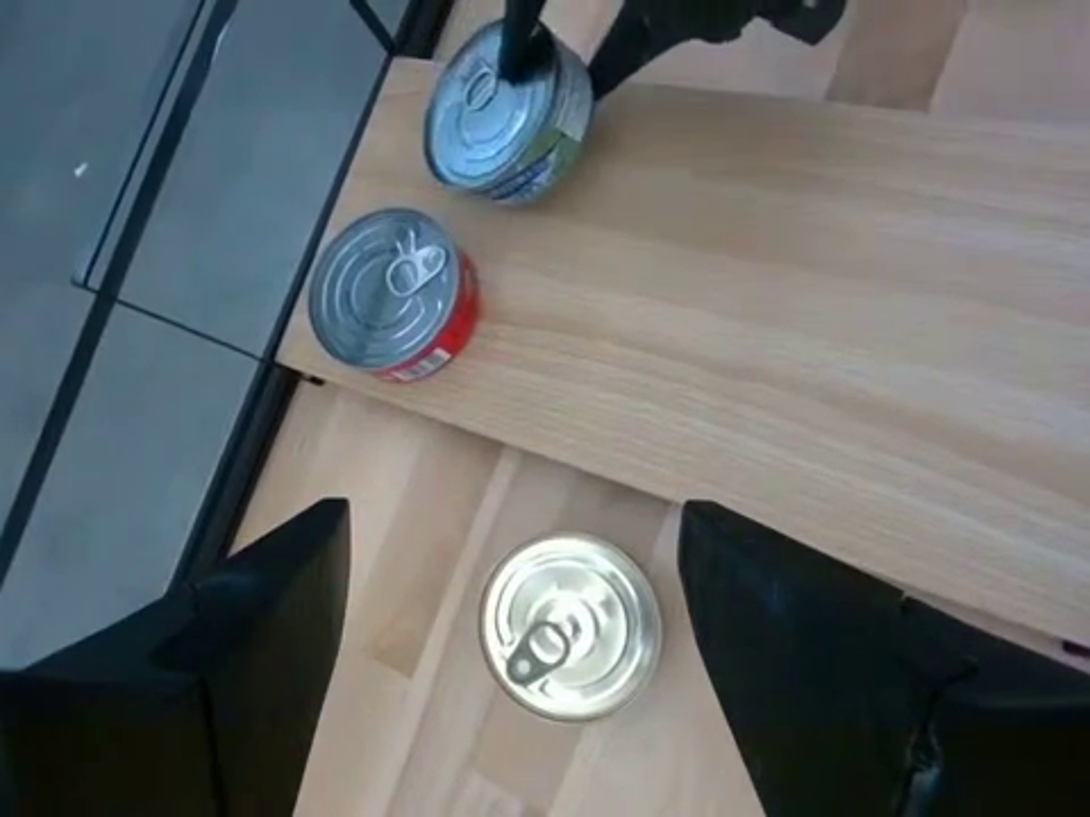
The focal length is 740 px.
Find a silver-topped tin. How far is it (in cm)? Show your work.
Pixel: (571, 625)
Endpoints: (569, 534), (569, 720)
Size in pixels = 720 − 534 = 186 px
Real size ≈ 8.3 cm
Distance from the camera = focal length × real size ÷ size in pixels = 740 × 8.3 ÷ 186 = 33.0 cm
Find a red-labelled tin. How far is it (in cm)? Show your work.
Pixel: (393, 298)
Endpoints: (323, 258), (471, 332)
Size in pixels = √((471 − 323)² + (332 − 258)²) = 165 px
Real size ≈ 8.8 cm
Distance from the camera = focal length × real size ÷ size in pixels = 740 × 8.8 ÷ 165 = 39.5 cm
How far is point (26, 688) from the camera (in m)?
0.039
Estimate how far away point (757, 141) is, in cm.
34.6
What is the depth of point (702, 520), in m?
0.097
